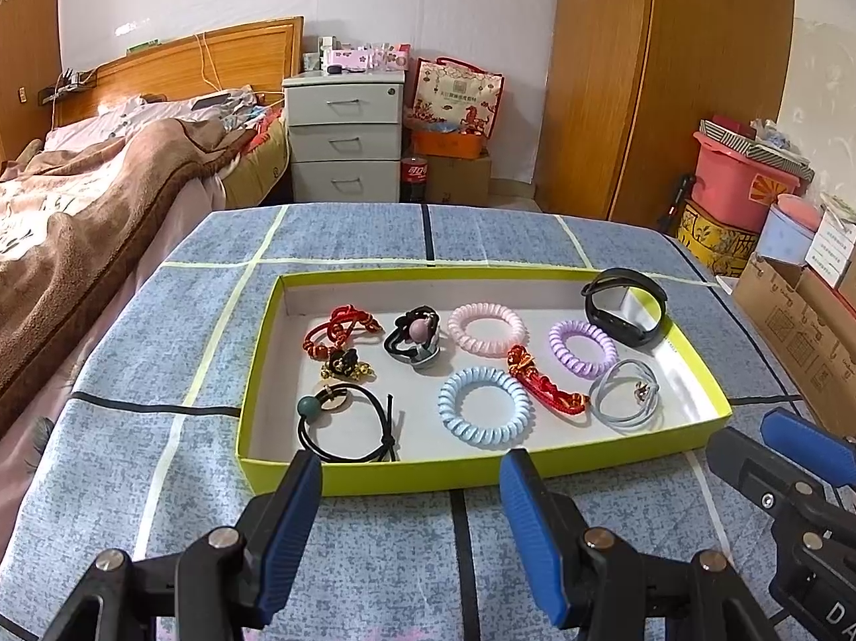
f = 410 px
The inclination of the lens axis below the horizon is 39 deg.
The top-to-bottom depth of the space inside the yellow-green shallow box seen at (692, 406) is 1.2 inches.
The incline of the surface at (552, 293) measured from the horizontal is 76 deg.
